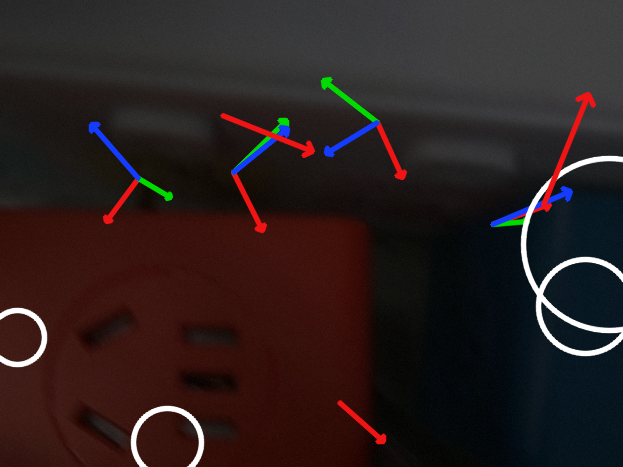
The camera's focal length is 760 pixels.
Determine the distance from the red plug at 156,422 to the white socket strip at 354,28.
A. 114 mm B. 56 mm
B. 56 mm
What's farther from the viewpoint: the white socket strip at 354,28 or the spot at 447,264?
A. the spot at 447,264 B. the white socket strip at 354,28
A. the spot at 447,264
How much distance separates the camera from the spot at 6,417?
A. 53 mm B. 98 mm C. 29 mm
B. 98 mm
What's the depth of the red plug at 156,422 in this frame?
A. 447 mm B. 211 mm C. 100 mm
C. 100 mm
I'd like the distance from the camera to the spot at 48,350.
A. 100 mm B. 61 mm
A. 100 mm
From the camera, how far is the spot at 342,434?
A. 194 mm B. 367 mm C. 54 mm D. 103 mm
D. 103 mm
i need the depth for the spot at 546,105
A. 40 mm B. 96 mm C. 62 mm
B. 96 mm
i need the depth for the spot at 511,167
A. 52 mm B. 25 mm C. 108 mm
C. 108 mm
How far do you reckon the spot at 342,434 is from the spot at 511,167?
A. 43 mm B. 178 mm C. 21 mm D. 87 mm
A. 43 mm
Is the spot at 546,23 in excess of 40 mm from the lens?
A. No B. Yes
B. Yes
